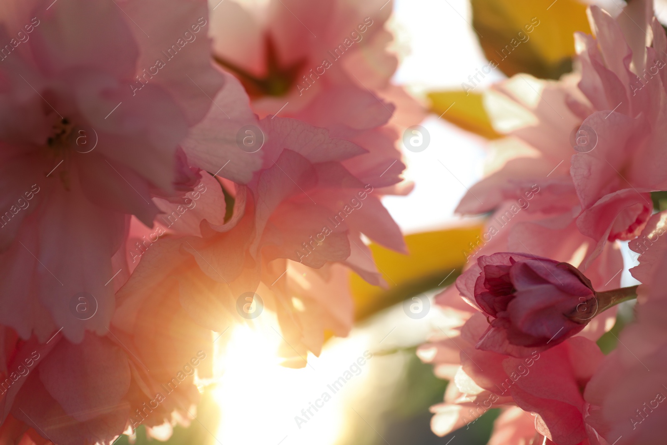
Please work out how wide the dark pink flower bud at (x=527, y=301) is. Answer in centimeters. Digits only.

1.5

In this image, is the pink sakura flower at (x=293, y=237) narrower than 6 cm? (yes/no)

Yes.

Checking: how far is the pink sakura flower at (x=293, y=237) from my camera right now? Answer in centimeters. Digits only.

13.4

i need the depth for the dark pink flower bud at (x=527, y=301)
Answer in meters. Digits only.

0.116

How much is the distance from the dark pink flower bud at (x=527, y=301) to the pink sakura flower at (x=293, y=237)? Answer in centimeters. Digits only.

4.1

